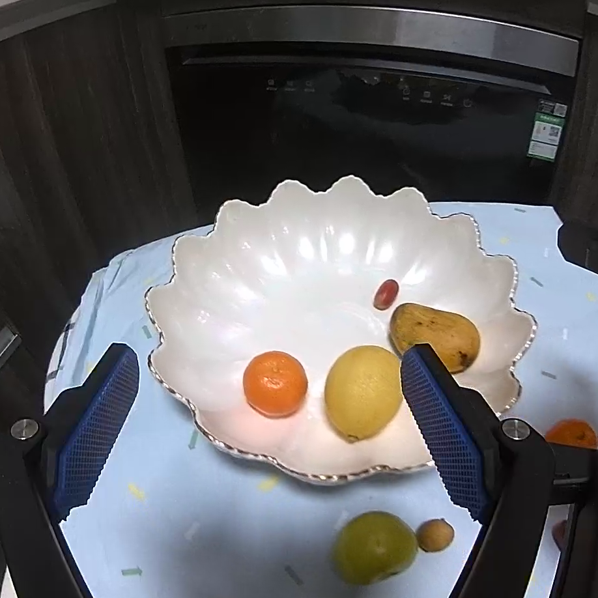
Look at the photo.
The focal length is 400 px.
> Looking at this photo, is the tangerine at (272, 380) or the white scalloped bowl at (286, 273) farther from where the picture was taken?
the white scalloped bowl
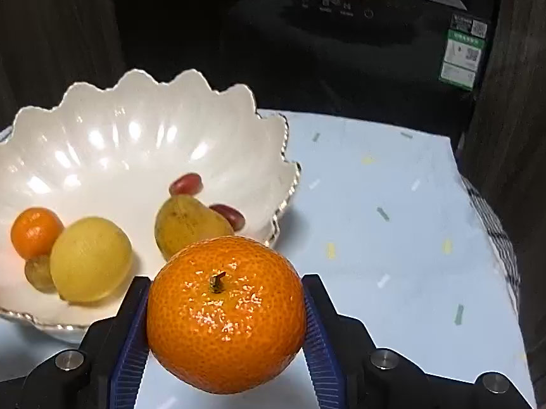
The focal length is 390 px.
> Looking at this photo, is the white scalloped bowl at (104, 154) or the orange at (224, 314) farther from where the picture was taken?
the white scalloped bowl
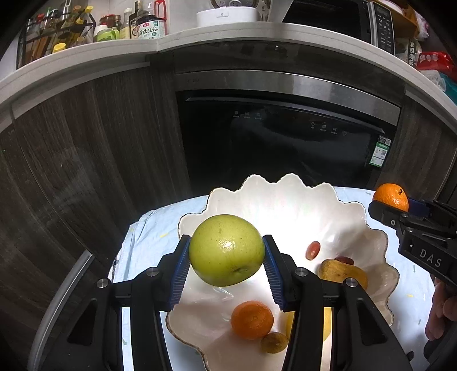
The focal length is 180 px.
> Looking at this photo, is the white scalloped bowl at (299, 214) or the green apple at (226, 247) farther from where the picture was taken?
the white scalloped bowl
